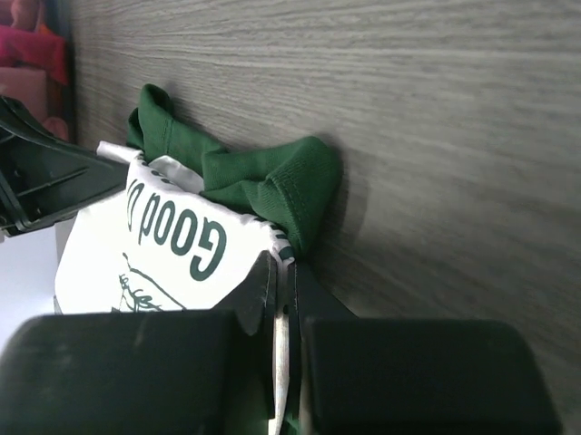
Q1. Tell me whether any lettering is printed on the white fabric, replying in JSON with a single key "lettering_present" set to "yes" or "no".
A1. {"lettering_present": "yes"}

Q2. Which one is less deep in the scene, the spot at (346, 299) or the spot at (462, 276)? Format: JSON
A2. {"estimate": "spot at (462, 276)"}

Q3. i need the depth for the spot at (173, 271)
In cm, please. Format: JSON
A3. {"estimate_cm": 17.1}

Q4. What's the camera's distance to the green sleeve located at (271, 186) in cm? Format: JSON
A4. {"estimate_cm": 13.2}

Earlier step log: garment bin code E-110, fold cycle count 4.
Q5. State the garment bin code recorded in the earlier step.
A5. E-110

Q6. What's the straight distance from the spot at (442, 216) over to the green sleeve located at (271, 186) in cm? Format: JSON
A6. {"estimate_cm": 6.0}

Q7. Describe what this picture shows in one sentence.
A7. A close-up from a gripper camera shows black gripper jaws at a white garment with green parts and dark printing, lying on a grey wood-grain surface, with another dark gripper-like object at the left.

